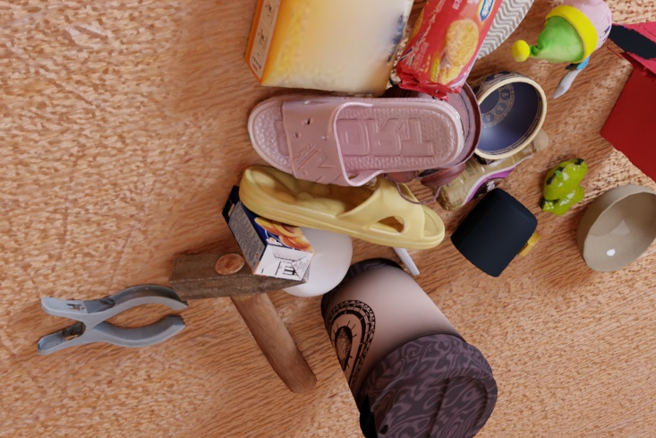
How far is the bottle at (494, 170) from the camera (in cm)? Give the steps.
Edges: (437, 202), (545, 132)
Physical size ~ 16.7 cm
Size in the image = sqrt((545 - 437)**2 + (202 - 132)**2) = 129 px
Focal length ~ 820 px
Depth = focal length * physical size / size in the image = 820 * 16.7 / 129 = 106.2 cm
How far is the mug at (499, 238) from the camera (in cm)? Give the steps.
Edges: (520, 202), (469, 261)
Physical size ~ 10.7 cm
Size in the image = sqrt((520 - 469)**2 + (261 - 202)**2) = 78 px
Depth = focal length * physical size / size in the image = 820 * 10.7 / 78 = 112.5 cm
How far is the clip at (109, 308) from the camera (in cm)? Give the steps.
Edges: (39, 339), (183, 328)
Physical size ~ 16.8 cm
Size in the image = sqrt((183 - 39)**2 + (339 - 328)**2) = 144 px
Depth = focal length * physical size / size in the image = 820 * 16.8 / 144 = 95.7 cm
